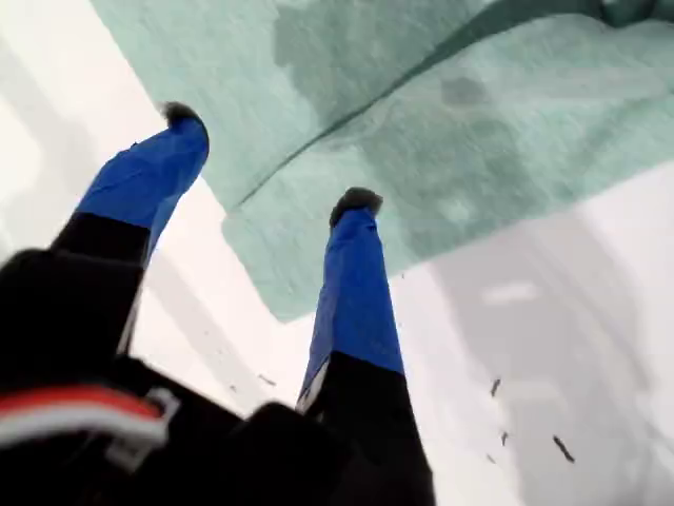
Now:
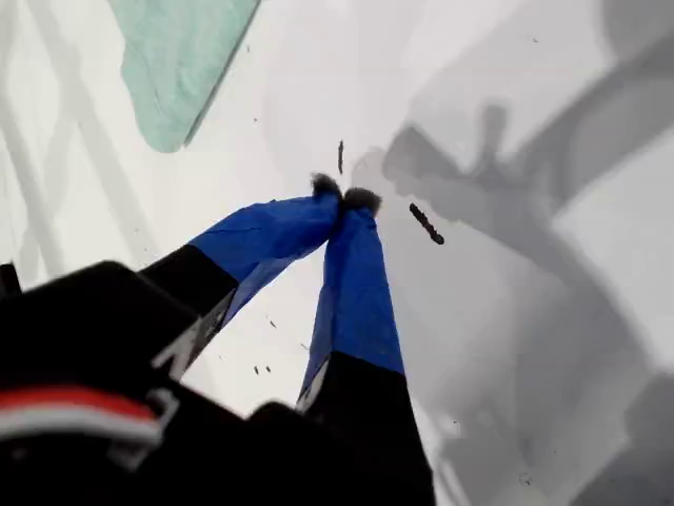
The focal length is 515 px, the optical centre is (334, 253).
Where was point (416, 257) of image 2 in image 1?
[526, 375]
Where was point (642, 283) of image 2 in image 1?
out of view
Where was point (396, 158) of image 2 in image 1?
[522, 313]
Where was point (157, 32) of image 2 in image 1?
[260, 141]
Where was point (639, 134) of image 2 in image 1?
out of view
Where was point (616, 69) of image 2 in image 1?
out of view
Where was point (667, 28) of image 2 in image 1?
out of view
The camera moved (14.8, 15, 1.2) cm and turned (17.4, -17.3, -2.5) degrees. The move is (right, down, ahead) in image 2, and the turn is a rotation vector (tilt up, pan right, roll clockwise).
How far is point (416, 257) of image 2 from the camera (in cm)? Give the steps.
In image 1: (526, 375)
Lens distortion: small
Corrected for the turn = (526, 375) rotated by (-17.4, 17.3, 2.5) degrees = (772, 624)
Disparity in y = 624 - 257 = 367 px
Pixels from centre = 624 - 253 = 371 px
Depth = (focal length * move down - pixels from centre * move ahead) / disparity = (515 * 15 - 371 * 1.2) / 367 = (7725 - 445.2) / 367 = 7279.8 / 367 = 19.8 cm
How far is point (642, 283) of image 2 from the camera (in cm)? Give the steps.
In image 1: out of view, so can't triangulate
Depth ~ 15.1 cm
